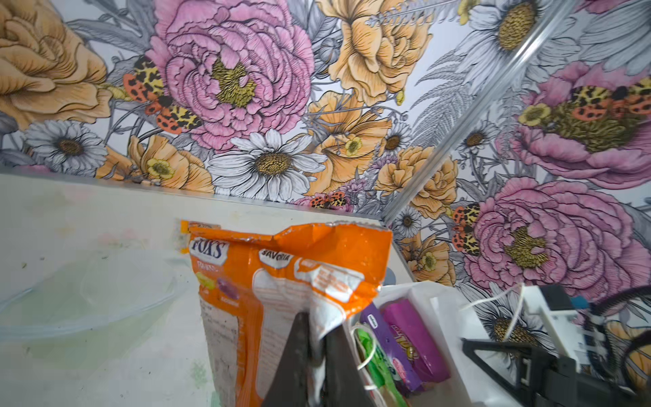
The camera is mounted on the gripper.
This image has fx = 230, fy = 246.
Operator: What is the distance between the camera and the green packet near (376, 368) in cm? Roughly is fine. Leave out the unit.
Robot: 33
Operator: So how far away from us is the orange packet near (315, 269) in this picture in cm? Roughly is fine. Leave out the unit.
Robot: 8
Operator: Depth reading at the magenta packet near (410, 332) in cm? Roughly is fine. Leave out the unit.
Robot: 38
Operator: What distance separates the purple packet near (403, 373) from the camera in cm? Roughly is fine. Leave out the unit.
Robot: 34
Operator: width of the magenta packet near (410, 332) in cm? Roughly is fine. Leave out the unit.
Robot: 5
